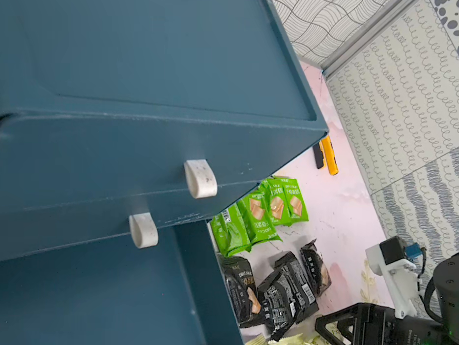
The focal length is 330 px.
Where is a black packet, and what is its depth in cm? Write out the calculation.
Position in the image: (319, 276)
Edge pixels: (306, 244), (324, 290)
Apparent size = sqrt((324 - 306)^2 + (290 - 244)^2) = 49 px
Real size: about 6.8 cm
Distance from the camera = focal length * real size / apparent size = 330 * 6.8 / 49 = 45.8 cm
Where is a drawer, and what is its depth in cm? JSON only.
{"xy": [106, 309], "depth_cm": 29.7}
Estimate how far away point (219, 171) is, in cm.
21.5
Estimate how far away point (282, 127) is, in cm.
19.4
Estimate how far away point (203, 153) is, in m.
0.182
